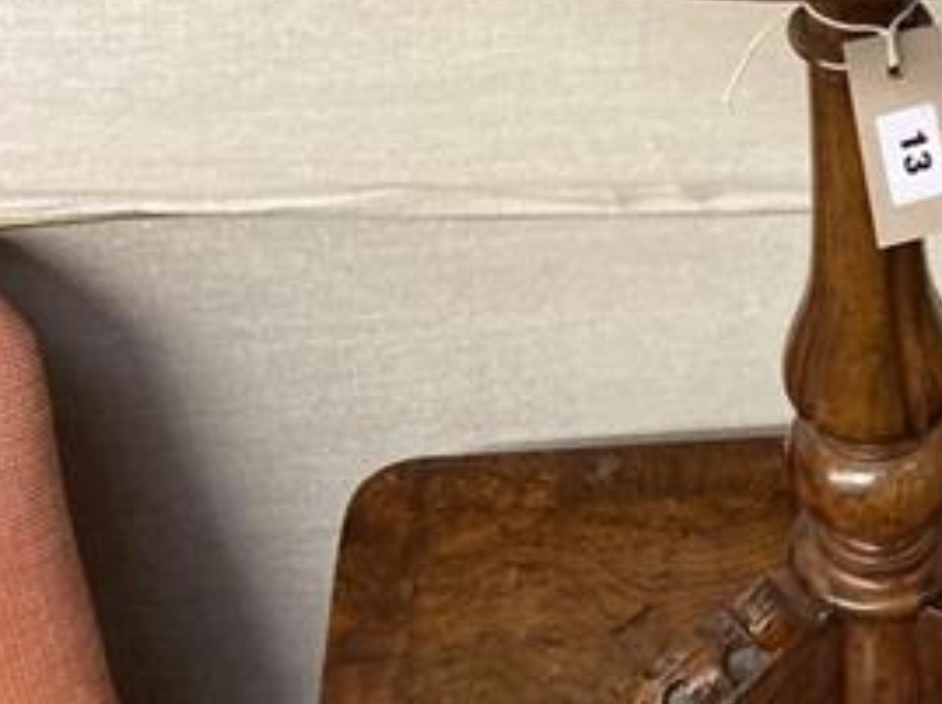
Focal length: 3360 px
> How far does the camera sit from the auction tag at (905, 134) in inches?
46.1 inches
